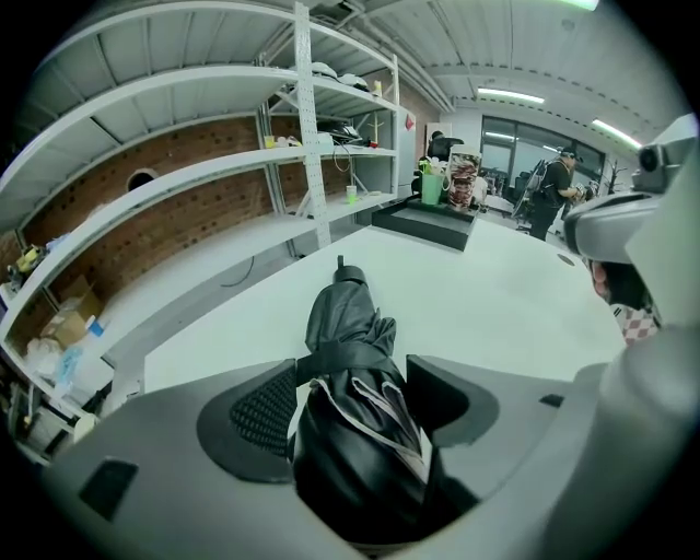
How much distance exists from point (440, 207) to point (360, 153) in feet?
2.940

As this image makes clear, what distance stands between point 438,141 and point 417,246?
142.8cm

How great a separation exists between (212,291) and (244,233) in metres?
0.598

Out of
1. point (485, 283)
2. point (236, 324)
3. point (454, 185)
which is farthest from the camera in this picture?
point (454, 185)

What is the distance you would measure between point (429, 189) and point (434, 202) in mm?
47

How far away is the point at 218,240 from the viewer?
2.971ft

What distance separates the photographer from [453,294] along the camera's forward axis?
199mm

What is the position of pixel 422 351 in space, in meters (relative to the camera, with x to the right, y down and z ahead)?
(0.067, 0.070, 0.144)

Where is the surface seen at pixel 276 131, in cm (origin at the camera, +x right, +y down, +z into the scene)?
(-62.2, -119.7, 100.8)

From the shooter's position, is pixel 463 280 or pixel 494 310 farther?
pixel 463 280

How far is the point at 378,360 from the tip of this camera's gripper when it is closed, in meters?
0.023

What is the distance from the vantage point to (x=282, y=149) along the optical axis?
641mm

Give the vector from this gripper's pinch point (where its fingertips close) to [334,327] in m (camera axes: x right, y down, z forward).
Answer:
(-0.021, -0.019, 0.003)

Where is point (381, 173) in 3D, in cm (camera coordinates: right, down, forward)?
(30.1, -111.8, 156.7)

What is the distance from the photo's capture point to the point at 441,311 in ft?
0.592

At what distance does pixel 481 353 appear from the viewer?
13.2 cm

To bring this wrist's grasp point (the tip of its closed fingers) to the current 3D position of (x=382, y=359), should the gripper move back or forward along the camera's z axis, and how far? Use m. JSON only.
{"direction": "back", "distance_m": 0.020}

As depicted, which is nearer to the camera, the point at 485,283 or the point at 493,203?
the point at 485,283

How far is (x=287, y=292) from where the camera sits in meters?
0.223

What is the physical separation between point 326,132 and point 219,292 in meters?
1.396

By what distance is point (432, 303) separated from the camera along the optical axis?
0.628ft

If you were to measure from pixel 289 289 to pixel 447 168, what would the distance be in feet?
1.666

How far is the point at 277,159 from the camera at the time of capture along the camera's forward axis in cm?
65.9

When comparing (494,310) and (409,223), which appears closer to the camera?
(494,310)

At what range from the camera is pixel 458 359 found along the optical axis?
13.2cm

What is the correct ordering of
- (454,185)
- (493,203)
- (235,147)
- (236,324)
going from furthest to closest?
(493,203) > (235,147) > (454,185) > (236,324)

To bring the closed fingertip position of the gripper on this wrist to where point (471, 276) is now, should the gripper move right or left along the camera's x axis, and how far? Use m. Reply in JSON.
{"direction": "right", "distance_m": 0.178}
